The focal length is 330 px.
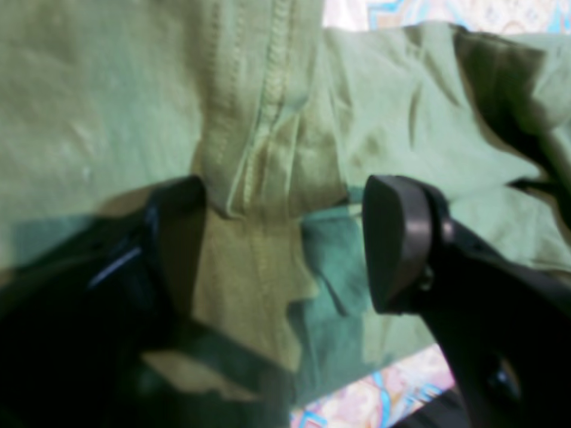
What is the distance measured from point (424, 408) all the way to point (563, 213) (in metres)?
0.139

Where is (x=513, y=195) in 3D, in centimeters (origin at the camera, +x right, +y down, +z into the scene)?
(12.4, -1.0, 17.1)

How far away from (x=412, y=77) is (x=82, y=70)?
0.115 metres

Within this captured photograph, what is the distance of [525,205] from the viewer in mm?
173

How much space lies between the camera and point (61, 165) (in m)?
0.105

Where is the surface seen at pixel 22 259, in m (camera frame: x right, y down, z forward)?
(-0.083, 0.014, 0.104)

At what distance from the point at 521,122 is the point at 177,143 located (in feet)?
0.527

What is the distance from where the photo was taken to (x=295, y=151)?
0.352ft

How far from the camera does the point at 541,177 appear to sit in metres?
0.171

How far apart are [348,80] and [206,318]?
94 millimetres

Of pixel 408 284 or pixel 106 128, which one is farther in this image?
pixel 106 128

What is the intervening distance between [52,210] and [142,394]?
66mm

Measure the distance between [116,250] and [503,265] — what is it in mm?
84

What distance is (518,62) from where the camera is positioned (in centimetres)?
14.6

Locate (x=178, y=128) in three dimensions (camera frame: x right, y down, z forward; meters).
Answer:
(-0.037, -0.030, 0.114)

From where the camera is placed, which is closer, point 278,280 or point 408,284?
point 408,284

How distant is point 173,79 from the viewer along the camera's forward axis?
0.112 m

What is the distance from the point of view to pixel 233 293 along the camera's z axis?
0.109m

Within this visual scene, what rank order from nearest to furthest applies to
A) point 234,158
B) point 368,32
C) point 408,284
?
point 408,284
point 234,158
point 368,32

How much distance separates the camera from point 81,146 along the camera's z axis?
0.349 ft

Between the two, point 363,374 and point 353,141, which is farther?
point 363,374

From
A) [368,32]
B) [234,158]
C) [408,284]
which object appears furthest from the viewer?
[368,32]

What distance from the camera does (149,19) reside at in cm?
10.8
